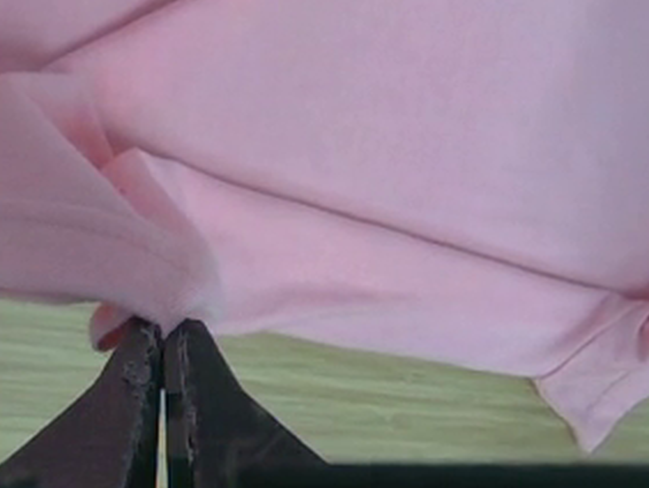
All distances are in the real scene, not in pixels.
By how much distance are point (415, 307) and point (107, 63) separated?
17.8 cm

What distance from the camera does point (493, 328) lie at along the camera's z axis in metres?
0.423

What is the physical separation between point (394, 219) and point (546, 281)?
100 millimetres

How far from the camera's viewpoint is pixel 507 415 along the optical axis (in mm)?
461

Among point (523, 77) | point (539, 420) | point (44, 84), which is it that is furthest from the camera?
point (539, 420)

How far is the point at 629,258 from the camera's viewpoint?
464 millimetres

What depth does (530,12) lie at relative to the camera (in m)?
0.371

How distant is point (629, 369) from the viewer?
46.9 centimetres

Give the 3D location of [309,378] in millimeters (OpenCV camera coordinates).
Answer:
(-7, 56, 381)

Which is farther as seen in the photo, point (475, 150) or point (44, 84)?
point (475, 150)

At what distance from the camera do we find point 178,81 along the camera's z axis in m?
0.295

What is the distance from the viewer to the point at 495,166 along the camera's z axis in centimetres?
39.2

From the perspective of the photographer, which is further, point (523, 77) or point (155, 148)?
point (523, 77)

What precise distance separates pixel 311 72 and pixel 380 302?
106mm

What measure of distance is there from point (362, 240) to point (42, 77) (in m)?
0.151

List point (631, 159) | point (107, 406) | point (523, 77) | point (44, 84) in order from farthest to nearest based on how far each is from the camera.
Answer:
point (631, 159)
point (523, 77)
point (44, 84)
point (107, 406)

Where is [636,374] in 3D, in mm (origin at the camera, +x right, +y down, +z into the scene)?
(152, 64, 474)

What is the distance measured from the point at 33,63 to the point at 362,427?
22.3cm

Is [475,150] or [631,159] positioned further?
[631,159]

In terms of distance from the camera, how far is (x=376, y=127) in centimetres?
35.1

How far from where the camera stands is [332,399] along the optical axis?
39.2cm

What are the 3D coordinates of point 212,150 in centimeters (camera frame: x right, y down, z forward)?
(-3.9, -3.3, 31.3)

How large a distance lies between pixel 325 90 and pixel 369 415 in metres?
0.153
